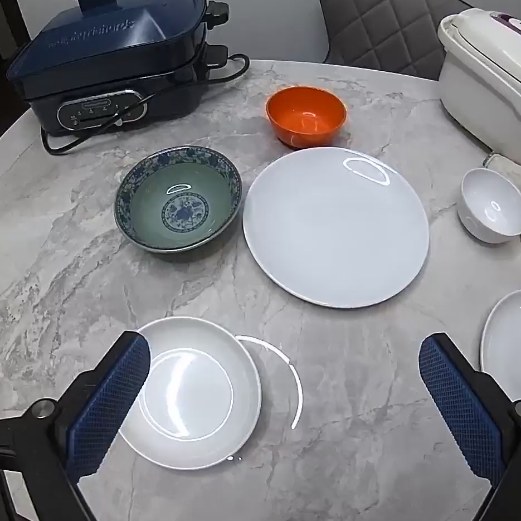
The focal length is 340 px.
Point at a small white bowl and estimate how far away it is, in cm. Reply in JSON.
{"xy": [493, 211], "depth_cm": 42.6}
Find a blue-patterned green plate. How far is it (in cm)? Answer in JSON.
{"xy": [178, 198], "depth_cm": 41.7}
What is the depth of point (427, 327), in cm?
35.3
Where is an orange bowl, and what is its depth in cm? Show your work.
Position in the image: (305, 115)
Opposite edges: (269, 120), (346, 111)
Span in the image = √((346 - 269)² + (120 - 111)²) = 78 px
Actual span ≈ 11.1 cm
Distance = focal length × actual span / span in the image = 340 × 11.1 / 78 = 48.4 cm
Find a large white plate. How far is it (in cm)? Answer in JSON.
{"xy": [336, 226], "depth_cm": 41.4}
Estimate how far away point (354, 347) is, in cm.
34.1
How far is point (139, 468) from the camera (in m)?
0.265
